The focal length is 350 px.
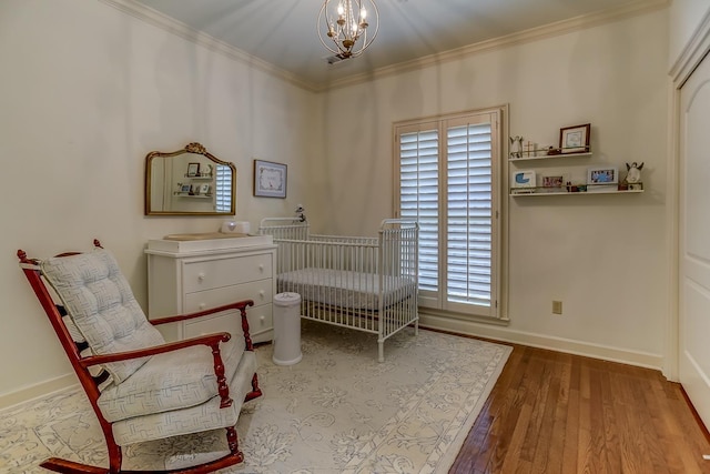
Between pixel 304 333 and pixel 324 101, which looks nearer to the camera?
pixel 304 333

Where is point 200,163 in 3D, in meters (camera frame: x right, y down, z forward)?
(-1.34, -0.63, 2.98)

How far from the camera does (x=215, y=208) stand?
3107 millimetres

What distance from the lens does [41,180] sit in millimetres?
2135

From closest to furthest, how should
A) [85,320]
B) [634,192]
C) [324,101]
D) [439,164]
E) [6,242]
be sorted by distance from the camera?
[85,320] < [6,242] < [634,192] < [439,164] < [324,101]

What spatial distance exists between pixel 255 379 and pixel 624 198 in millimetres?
2917

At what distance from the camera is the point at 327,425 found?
6.09 feet

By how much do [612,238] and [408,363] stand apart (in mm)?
1844

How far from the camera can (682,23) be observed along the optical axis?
2.07m

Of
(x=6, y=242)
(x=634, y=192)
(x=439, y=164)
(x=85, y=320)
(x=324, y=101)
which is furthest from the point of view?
(x=324, y=101)

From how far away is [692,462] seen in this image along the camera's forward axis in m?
1.58

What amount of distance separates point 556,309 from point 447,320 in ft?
3.10

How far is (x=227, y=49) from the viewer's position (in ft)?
10.3

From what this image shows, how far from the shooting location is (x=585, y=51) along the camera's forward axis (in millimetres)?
2703

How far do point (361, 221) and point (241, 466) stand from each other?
269 centimetres

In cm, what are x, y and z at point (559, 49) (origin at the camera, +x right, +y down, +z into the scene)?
(166, -152, 280)

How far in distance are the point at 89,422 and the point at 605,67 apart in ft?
13.7

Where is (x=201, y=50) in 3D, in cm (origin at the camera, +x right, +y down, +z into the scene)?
(-132, -160, 297)

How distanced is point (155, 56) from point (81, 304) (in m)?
2.08

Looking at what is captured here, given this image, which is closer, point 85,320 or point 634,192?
point 85,320

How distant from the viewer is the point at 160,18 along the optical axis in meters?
2.65

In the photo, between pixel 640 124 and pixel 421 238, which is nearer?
pixel 640 124

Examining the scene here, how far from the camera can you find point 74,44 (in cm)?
225
